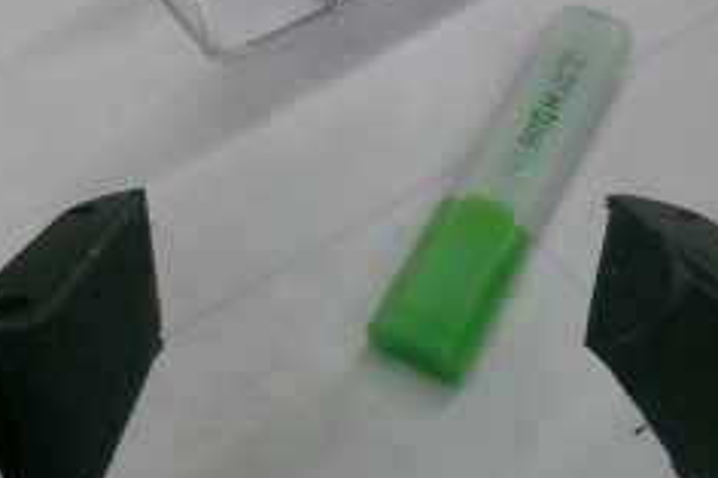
The width of the highlighter seen at 494,199 is 25 millimeters.
The camera depth at the highlighter seen at 494,199 is 161 millimeters.
